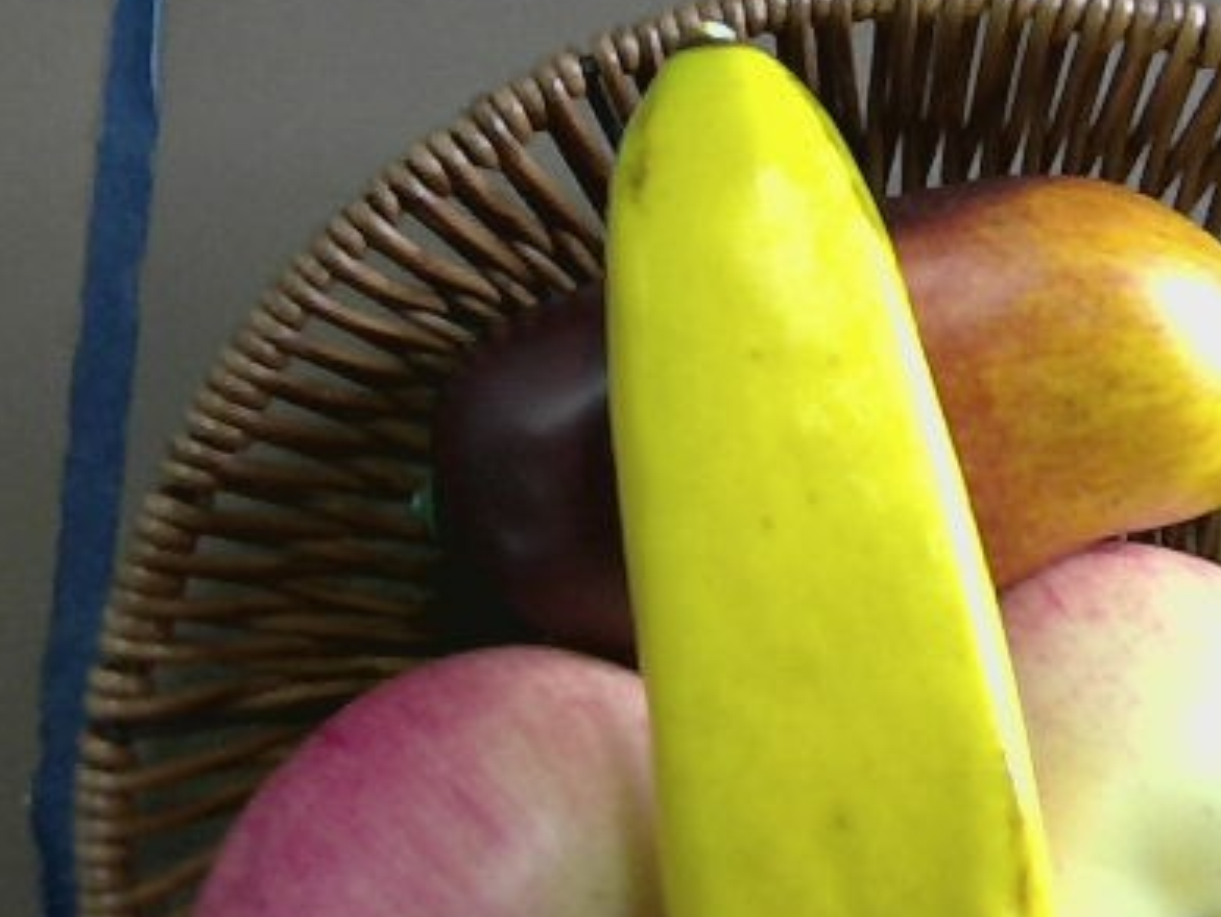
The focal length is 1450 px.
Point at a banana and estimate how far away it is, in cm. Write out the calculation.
Location: (846, 809)
Edge pixels: (628, 552), (967, 513)
Apparent span = sqrt((967 - 628)**2 + (552 - 513)**2) = 341 px
True span ~ 3.5 cm
Distance from the camera = focal length * true span / apparent span = 1450 * 3.5 / 341 = 14.9 cm
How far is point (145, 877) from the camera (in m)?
0.205
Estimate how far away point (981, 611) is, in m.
0.140
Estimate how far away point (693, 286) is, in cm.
15.0
